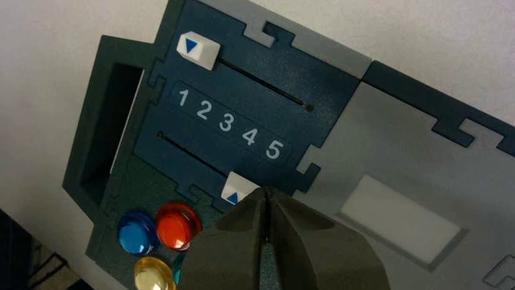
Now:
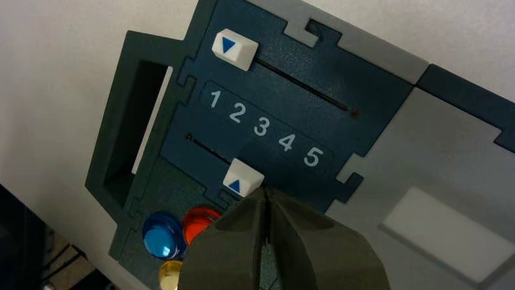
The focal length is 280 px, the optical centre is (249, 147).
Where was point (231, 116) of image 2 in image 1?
[199, 113]
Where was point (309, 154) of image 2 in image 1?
[271, 147]
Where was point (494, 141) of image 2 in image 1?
[432, 129]
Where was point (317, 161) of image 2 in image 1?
[278, 153]
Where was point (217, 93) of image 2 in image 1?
[185, 92]
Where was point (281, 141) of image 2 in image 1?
[244, 135]
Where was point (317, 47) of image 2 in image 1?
[274, 47]
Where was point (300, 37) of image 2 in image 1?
[258, 38]
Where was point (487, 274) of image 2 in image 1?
[434, 254]
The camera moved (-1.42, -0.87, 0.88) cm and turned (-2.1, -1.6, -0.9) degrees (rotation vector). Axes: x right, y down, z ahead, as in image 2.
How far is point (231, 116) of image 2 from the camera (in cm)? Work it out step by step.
In image 1: (199, 113)
Lens distortion: small
Corrected for the turn = (199, 113) rotated by (2.1, 1.6, 0.9) degrees = (207, 102)
Parallax in x = 207 - 231 = -24 px
Pixels from centre = 207 - 249 = -42 px
Depth = (focal length * move right - pixels from centre * move ahead) / parallax = (280 * (-1.42) - (-42) * 0.88) / (-24) = (-397.6 - (-36.96)) / (-24) = -360.64 / (-24) = 15.0 cm
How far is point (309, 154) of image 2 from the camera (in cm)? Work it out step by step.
In image 1: (271, 147)
Lens distortion: small
Corrected for the turn = (271, 147) rotated by (2.1, 1.6, 0.9) degrees = (279, 137)
Parallax in x = 279 - 309 = -30 px
Pixels from centre = 279 - 249 = 30 px
Depth = (focal length * move right - pixels from centre * move ahead) / parallax = (280 * (-1.42) - 30 * 0.88) / (-30) = (-397.6 - 26.4) / (-30) = -424 / (-30) = 14.1 cm
